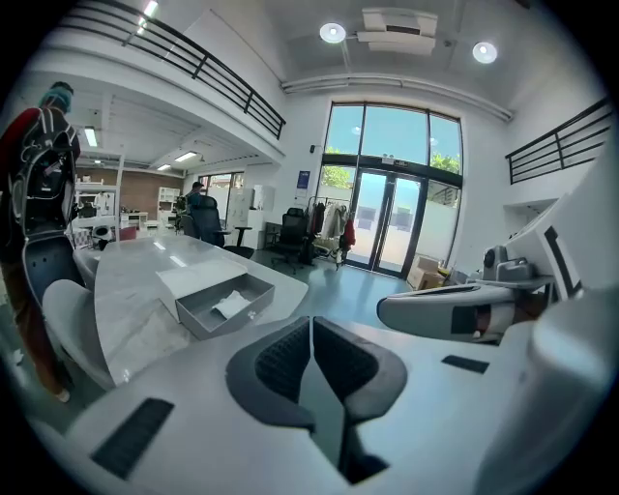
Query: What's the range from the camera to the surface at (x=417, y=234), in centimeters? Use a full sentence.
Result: Looking through the camera, the surface at (x=417, y=234) is about 293 cm away.
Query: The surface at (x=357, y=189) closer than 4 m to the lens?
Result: yep
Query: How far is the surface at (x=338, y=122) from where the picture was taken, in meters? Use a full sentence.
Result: From the viewpoint of this photo, the surface at (x=338, y=122) is 3.16 m away.
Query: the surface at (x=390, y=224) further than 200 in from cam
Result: nope
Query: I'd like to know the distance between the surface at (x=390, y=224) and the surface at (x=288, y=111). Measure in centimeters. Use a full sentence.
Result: The direct distance between the surface at (x=390, y=224) and the surface at (x=288, y=111) works out to 430 cm.
